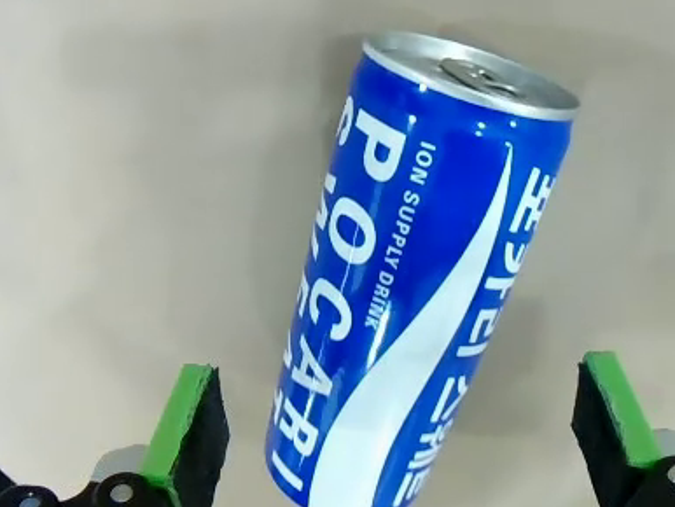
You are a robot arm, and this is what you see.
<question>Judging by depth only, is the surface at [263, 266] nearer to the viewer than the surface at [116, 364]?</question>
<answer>Yes.</answer>
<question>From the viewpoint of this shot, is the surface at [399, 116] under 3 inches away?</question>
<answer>No.</answer>
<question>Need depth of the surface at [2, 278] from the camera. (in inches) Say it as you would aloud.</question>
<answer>Nine inches.</answer>
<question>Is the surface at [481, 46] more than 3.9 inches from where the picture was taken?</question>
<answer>Yes.</answer>
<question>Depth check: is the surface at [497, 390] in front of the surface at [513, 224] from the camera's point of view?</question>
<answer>No.</answer>
